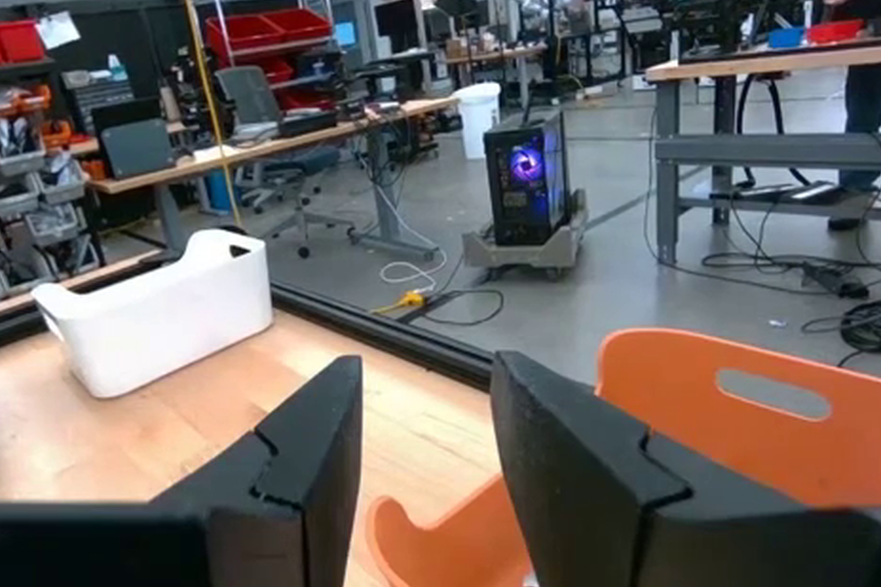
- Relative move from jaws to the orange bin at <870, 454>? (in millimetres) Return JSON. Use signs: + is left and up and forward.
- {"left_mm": -197, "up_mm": -103, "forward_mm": 113}
